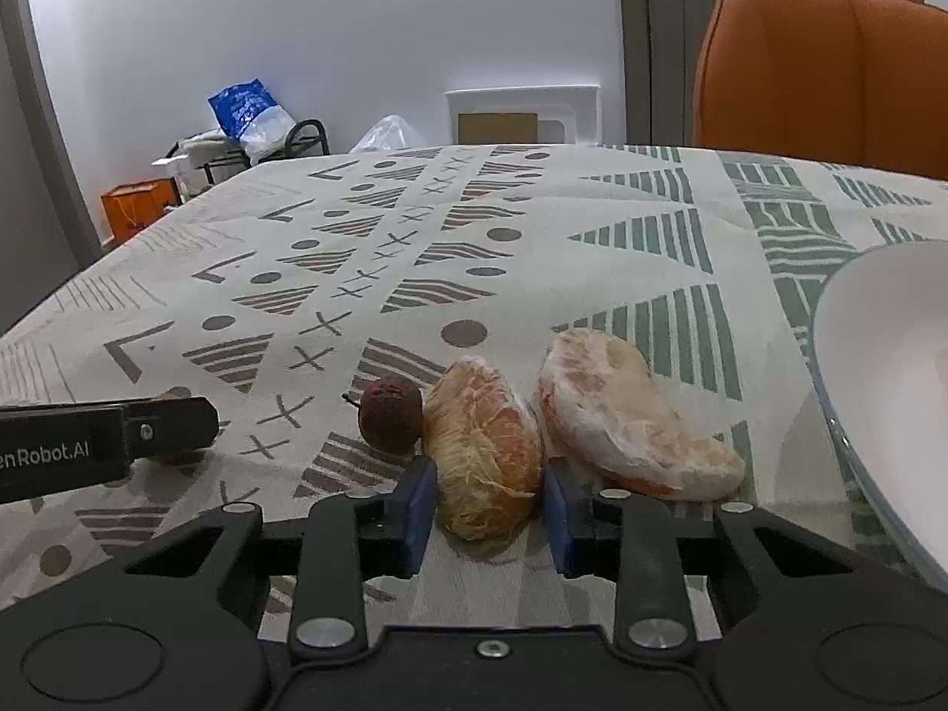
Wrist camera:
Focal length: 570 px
<question>Which side should I shove the white plate at x=946, y=482 from, right or left, so it slides out of the frame across the more distant side edge?</question>
<answer>right</answer>
<question>After a vertical flip of this frame, where would the white plate at x=946, y=482 appear: left or right?</question>
<answer>right</answer>
